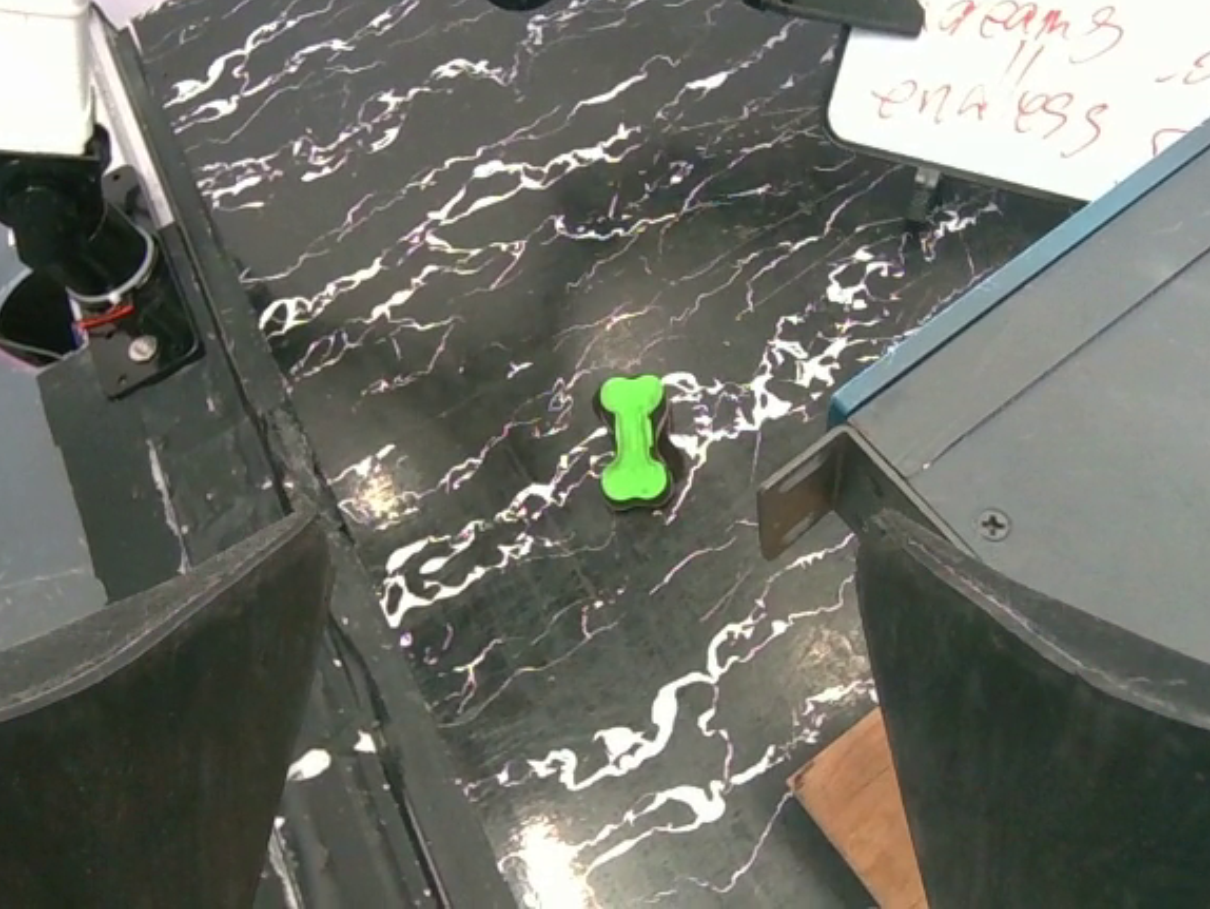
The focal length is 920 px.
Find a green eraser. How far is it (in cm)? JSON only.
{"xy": [631, 397], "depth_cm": 50.5}
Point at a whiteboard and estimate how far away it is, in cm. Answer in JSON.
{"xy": [1120, 7], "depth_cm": 45.4}
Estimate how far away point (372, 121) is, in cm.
66.8
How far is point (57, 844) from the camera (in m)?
0.074
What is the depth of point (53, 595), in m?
0.542
